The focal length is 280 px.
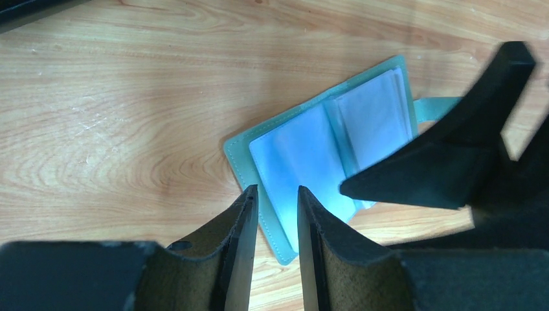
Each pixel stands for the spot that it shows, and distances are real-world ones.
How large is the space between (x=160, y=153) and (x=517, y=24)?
1.158 feet

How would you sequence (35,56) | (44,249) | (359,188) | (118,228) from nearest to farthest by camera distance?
(44,249), (35,56), (118,228), (359,188)

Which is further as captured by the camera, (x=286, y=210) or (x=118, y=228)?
(x=286, y=210)

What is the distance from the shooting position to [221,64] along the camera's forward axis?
0.167 metres

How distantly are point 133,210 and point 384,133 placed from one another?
181mm

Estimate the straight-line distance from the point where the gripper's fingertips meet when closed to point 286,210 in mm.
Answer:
54

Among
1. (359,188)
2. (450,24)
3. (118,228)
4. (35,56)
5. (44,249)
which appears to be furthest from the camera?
(450,24)

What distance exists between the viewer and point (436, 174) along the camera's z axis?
159mm

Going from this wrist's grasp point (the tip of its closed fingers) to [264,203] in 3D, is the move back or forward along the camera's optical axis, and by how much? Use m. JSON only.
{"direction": "forward", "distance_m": 0.044}

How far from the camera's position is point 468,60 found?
0.257 meters

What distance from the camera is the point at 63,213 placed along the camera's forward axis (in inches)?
5.83

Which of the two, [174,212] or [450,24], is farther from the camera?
[450,24]

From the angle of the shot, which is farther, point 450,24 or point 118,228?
point 450,24

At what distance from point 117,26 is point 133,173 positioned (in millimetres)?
78

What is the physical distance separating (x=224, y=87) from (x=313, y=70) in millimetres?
64

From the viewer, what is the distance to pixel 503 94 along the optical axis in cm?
12.0

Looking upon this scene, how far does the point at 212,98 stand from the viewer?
168 millimetres

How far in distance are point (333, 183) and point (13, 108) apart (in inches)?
7.40

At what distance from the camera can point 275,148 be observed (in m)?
0.186

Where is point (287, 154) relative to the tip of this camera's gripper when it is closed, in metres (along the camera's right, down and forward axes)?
(0.007, -0.020, 0.041)

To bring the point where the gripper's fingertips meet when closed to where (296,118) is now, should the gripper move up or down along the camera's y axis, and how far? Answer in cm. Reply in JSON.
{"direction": "up", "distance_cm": 4.4}

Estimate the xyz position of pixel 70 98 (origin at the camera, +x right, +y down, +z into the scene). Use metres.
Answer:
(-0.105, -0.030, 0.139)

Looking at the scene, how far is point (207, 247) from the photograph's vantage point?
2.76 inches

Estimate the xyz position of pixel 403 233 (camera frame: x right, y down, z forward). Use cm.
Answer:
(12.0, 7.3, 27.0)

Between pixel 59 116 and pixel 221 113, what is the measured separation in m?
0.082

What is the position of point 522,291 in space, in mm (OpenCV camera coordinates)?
(26, 15, 30)

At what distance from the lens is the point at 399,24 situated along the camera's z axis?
21.6cm
